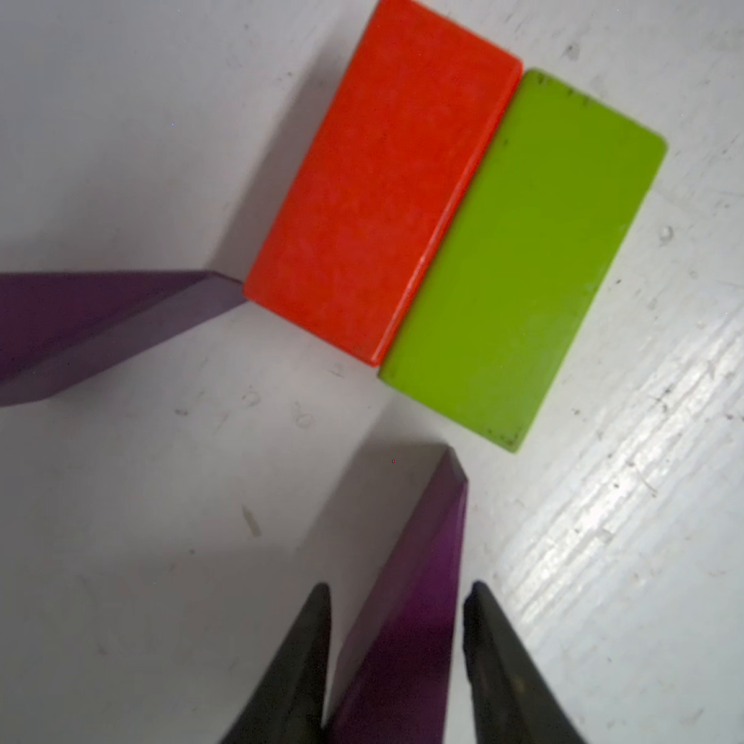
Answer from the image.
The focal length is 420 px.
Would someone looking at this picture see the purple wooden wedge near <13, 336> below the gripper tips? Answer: No
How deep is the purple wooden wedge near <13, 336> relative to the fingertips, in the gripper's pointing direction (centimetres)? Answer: 1.1 cm
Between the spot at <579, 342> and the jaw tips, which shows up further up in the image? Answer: The spot at <579, 342>
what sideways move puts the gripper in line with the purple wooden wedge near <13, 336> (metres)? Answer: Left: 0.073 m
